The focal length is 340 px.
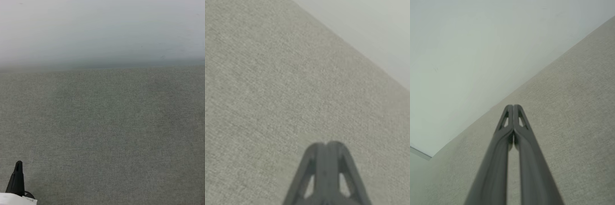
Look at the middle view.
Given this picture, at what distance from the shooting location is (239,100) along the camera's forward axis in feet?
0.833

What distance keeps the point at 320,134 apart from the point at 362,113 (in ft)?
0.260

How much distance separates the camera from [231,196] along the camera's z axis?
0.660 feet

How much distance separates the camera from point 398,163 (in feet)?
1.052

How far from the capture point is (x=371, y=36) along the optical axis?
657 millimetres

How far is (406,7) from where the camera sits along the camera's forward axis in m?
0.615

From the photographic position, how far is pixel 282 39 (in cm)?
35.0

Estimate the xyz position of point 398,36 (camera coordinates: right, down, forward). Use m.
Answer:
(0.176, -0.126, 0.645)

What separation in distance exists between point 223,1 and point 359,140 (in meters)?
0.182

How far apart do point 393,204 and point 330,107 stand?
10.4cm

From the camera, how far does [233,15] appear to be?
12.83 inches

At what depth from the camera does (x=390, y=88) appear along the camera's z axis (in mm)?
436

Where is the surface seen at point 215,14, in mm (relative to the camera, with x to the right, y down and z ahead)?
(-79, -76, 309)

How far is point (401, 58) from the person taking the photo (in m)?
0.667

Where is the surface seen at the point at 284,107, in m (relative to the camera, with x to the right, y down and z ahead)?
(-0.018, 0.004, 0.277)
